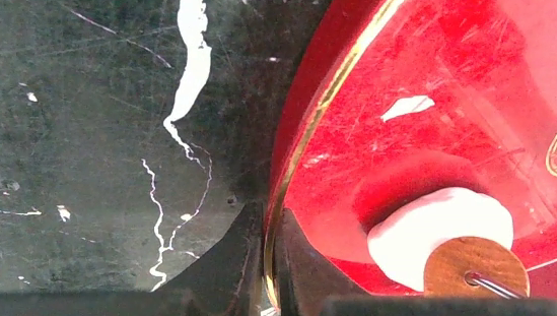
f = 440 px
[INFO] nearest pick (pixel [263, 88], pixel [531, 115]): Pixel [263, 88].
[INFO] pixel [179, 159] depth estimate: 4.9 in.
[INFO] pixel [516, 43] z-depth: 4.7 in.
